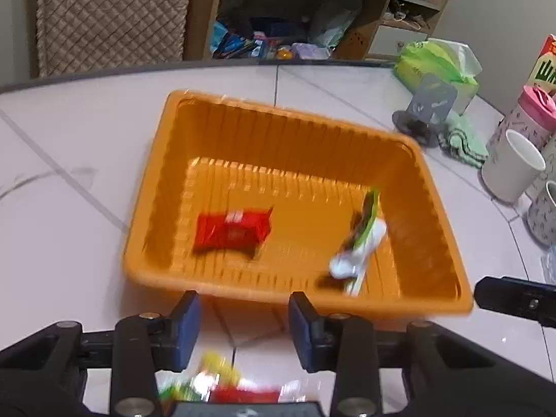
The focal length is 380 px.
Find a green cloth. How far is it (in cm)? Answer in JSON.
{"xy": [460, 141], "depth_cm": 51.3}
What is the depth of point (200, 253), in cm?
32.4
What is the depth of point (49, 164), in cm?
35.3
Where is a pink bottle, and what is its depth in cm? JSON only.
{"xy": [536, 118], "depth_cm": 47.5}
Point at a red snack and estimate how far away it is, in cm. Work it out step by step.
Position in the image: (240, 230)
Edge pixels: (196, 229), (270, 229)
Size in the image = 270 - 196 = 74 px
Actual size ≈ 6.4 cm
Depth = focal length · actual size / size in the image = 380 · 6.4 / 74 = 32.9 cm
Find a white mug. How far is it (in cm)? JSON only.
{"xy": [514, 164], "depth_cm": 44.4}
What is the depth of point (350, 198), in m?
0.412
